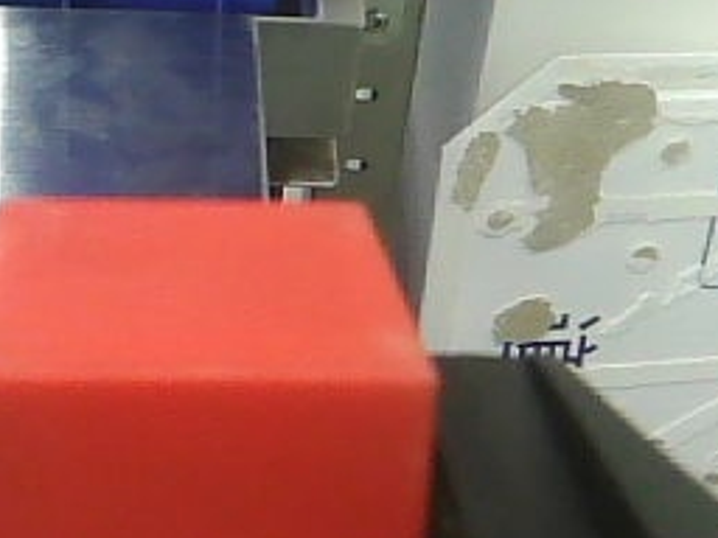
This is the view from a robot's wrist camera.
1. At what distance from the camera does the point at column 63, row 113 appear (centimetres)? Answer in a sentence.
The range from the camera to the point at column 63, row 113 is 49.0 cm.
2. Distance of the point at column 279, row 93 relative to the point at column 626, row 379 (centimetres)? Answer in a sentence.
The estimated distance from the point at column 279, row 93 to the point at column 626, row 379 is 49.2 cm.
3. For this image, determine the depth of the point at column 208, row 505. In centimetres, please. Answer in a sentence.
The point at column 208, row 505 is at a depth of 9.1 cm.
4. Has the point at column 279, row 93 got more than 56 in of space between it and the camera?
No.
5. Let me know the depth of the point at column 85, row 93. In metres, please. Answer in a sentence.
The point at column 85, row 93 sits 0.499 m from the camera.
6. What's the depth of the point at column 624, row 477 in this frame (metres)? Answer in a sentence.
The estimated depth of the point at column 624, row 477 from the camera is 0.090 m.
